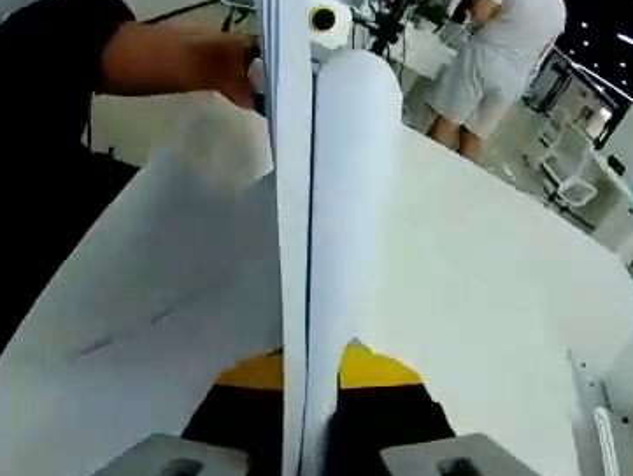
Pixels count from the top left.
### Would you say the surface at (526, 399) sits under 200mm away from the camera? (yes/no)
no

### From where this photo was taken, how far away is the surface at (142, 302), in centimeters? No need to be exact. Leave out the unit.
23

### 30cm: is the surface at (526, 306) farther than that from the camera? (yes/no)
yes

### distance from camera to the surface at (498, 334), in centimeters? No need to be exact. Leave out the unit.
38

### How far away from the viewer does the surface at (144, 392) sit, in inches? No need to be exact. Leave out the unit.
8

